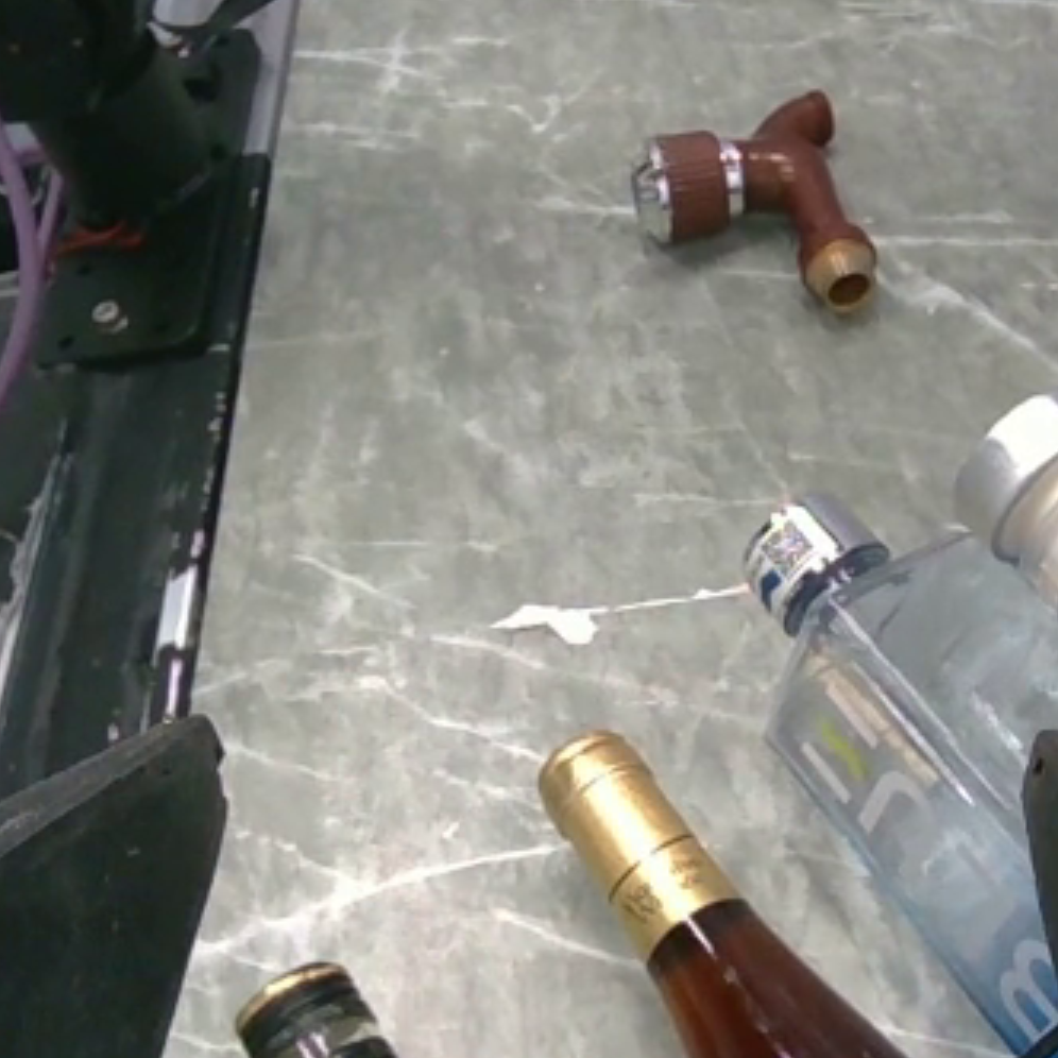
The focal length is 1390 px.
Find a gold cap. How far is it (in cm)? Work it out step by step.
Location: (658, 874)
Opposite edges: (584, 863), (672, 806)
Size in pixels = √((672 − 584)² + (863 − 806)²) = 105 px
Real size ≈ 2.7 cm
Distance = focal length × real size ÷ size in pixels = 1390 × 2.7 ÷ 105 = 35.7 cm
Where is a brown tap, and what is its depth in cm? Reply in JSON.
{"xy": [715, 180], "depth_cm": 50.0}
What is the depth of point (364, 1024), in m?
0.318
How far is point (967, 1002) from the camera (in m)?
0.357
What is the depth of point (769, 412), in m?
0.474
